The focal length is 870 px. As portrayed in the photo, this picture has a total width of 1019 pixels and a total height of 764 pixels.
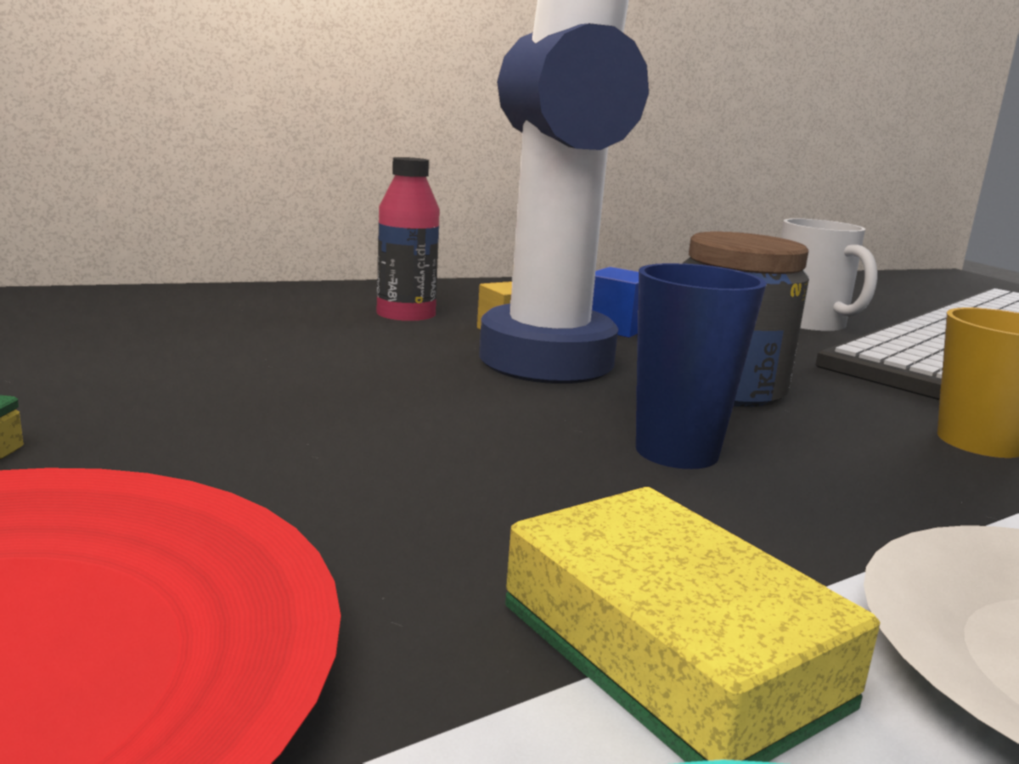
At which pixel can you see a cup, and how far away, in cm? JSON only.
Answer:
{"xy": [690, 358], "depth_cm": 44.6}

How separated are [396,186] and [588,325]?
8.27 inches

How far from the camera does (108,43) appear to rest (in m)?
0.716

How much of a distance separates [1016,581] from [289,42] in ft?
2.274

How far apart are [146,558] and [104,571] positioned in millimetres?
15

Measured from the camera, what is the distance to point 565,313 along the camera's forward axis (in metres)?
0.598

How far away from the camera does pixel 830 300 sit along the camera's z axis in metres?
0.785

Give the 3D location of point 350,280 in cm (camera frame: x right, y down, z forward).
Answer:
(-15.8, -10.0, 85.7)

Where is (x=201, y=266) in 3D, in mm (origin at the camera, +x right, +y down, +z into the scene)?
(-285, -107, 801)

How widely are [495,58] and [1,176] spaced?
1.480 feet

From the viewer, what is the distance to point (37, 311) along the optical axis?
67.8cm

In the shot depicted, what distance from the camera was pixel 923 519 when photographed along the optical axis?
432mm

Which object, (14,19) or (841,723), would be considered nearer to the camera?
(841,723)

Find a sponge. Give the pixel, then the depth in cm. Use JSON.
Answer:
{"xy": [690, 626], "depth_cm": 26.6}

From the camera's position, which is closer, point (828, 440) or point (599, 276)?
point (828, 440)

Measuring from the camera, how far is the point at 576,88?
53.6 cm

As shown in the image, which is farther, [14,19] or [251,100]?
[251,100]

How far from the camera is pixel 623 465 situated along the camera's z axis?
0.470m

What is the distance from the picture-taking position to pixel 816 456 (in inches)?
19.77
